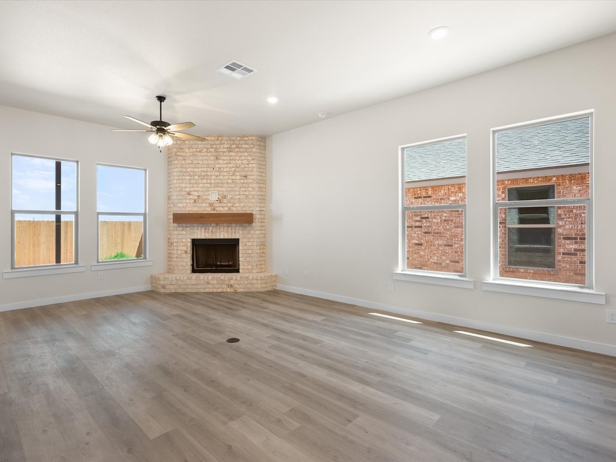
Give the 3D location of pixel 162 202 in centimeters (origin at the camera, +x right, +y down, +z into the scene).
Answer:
(-297, -57, 649)

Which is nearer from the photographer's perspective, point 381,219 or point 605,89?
point 605,89

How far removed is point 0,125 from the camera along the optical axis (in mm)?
4667

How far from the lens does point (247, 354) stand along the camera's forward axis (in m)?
3.15

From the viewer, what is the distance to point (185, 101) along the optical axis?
466 cm

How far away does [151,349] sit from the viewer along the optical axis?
10.6ft

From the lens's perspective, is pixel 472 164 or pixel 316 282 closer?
pixel 472 164

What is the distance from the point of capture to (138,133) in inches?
241

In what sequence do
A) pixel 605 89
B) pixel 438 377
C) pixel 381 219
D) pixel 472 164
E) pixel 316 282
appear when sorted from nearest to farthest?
pixel 438 377, pixel 605 89, pixel 472 164, pixel 381 219, pixel 316 282

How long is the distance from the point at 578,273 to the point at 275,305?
12.3 ft

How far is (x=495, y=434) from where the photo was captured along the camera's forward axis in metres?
1.99

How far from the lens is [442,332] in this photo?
388 cm

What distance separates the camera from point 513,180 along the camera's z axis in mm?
3854

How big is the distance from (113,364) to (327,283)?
3.48 meters

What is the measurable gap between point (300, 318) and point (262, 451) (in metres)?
2.61

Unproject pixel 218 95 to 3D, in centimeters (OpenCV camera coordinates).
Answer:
(-125, -187, 445)

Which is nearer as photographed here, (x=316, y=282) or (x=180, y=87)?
(x=180, y=87)

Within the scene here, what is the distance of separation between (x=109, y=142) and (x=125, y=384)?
16.0ft

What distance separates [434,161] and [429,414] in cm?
328

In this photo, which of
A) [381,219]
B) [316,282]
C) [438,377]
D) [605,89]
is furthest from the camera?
[316,282]

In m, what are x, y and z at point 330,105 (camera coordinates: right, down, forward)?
(0.33, -1.90, 4.95)

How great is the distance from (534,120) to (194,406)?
4.27 metres

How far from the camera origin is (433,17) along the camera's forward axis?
9.52 feet
